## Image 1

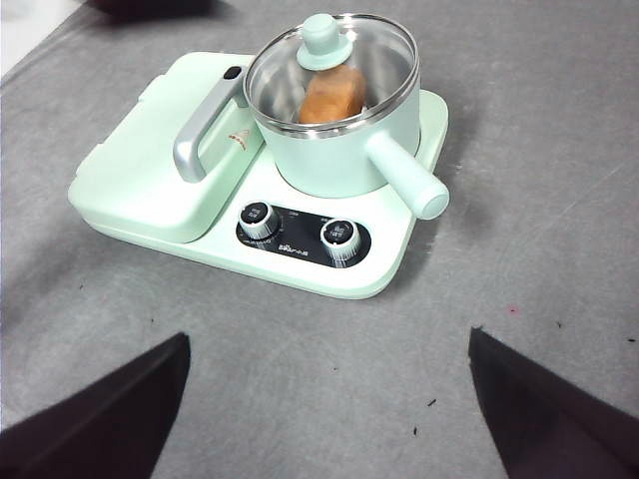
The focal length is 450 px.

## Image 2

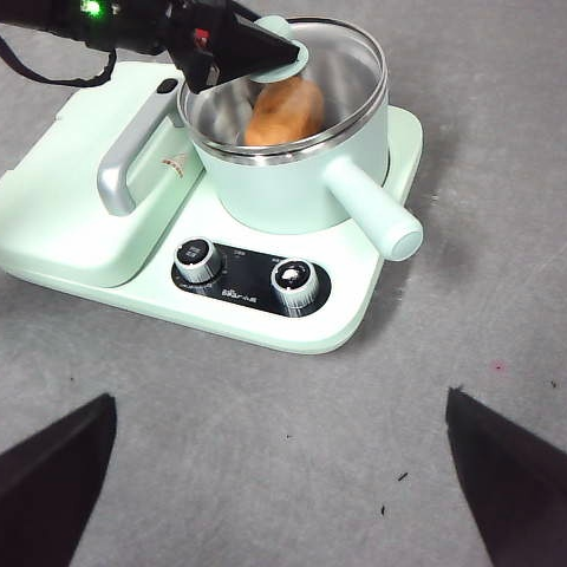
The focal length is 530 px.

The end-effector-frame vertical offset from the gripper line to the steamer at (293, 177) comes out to 0.5 centimeters up.
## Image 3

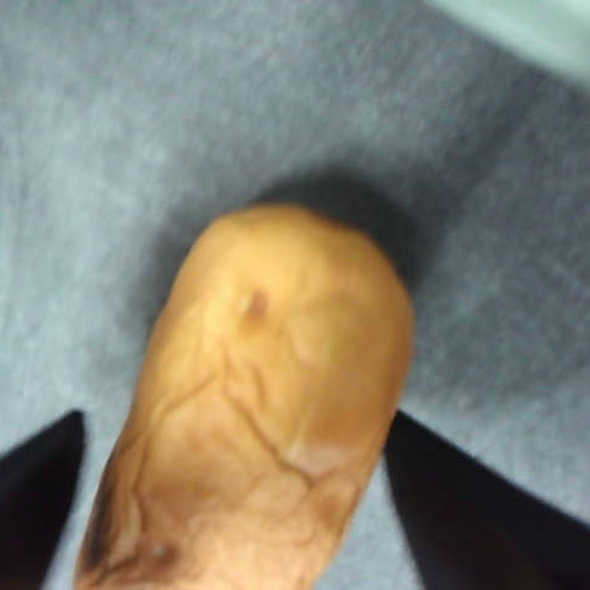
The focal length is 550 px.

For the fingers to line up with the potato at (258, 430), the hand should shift 0.4 centimeters right.
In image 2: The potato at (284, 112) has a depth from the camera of 39.1 centimeters.
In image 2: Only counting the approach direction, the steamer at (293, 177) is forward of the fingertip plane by 27.3 centimeters.
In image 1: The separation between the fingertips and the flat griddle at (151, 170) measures 39.3 centimeters.
